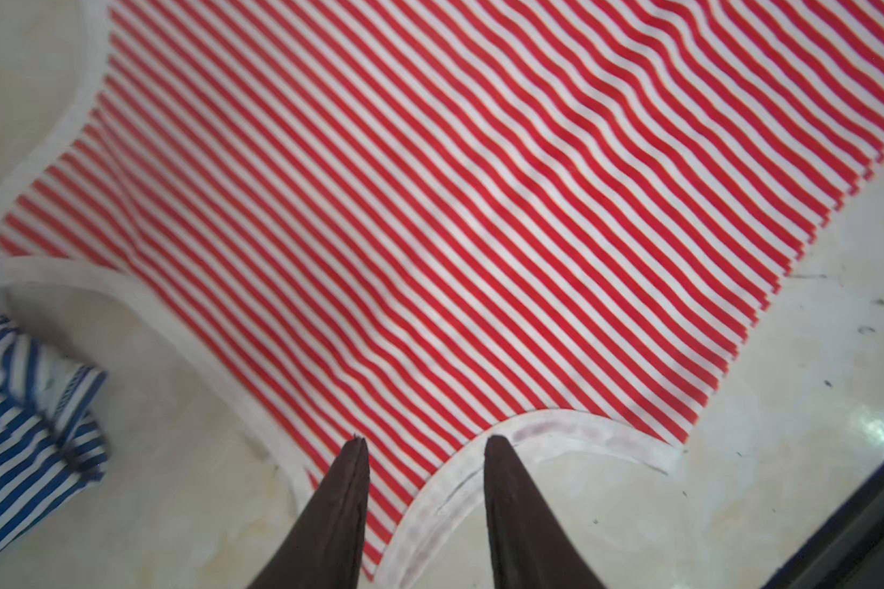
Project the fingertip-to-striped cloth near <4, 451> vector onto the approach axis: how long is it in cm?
~7 cm

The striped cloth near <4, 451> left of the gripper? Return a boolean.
true

